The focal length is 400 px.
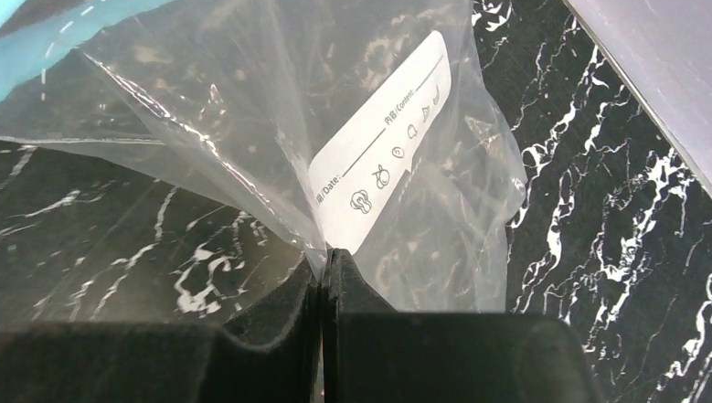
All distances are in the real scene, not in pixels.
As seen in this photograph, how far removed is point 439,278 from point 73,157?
25.2 cm

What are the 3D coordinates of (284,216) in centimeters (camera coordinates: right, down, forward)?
(-4.7, 1.0, 25.8)

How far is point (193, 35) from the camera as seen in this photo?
0.241 metres

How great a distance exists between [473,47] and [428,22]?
0.146 ft

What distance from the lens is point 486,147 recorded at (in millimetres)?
319

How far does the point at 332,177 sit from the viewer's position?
0.891 feet

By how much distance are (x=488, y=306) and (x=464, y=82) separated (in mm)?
178

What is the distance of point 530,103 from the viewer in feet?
1.123

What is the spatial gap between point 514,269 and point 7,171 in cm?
35.0

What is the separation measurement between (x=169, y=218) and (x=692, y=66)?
1.483 ft

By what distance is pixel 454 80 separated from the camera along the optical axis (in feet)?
1.019

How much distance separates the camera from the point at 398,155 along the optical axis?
0.946ft

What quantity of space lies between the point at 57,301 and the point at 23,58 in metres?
0.134

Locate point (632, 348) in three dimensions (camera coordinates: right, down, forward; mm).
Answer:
(267, 142, 381)

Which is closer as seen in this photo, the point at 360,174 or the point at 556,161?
the point at 360,174

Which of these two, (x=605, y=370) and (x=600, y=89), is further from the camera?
(x=600, y=89)

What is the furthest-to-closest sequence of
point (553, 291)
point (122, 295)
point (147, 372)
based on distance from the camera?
point (553, 291), point (122, 295), point (147, 372)

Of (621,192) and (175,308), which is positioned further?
(621,192)

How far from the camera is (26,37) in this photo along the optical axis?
0.210 m

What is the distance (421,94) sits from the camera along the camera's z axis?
29.7 centimetres

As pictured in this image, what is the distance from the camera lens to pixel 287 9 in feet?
0.876

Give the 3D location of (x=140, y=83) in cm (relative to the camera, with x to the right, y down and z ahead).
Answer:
(-12.7, -6.9, 23.0)

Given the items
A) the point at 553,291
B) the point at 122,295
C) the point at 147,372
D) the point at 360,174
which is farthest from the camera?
the point at 553,291
